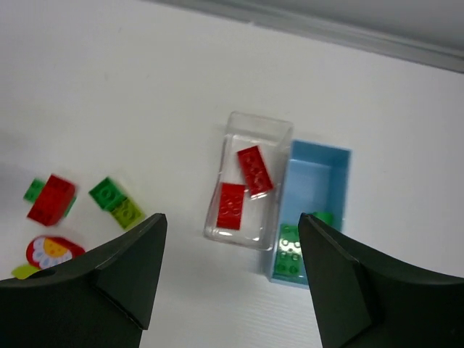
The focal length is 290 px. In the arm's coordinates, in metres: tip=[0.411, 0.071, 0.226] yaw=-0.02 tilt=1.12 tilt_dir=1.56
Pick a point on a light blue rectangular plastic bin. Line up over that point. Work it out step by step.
Light blue rectangular plastic bin: pixel (319, 160)
Going straight down, the gripper lands at: (235, 240)
Gap right in the image ≈ 0.117 m
Gap up in the image ≈ 0.107 m
Image right, in the arm's axes = (cos(yaw), sin(yaw)) = (cos(-0.02), sin(-0.02)) = (1.000, -0.020)
Image up, in the arm's axes = (-sin(yaw), cos(yaw)) = (0.020, 1.000)
Move = gap right × image right + gap up × image up = 0.117 × (1.000, -0.020) + 0.107 × (0.020, 1.000) = (0.119, 0.105) m
Target = tip + move = (0.411, 0.071) + (0.119, 0.105) = (0.530, 0.176) m
Distance to move = √(0.119² + 0.105²) = 0.159 m
Lined up to begin with (within 0.02 m)? 0.159 ≥ 0.02, so no
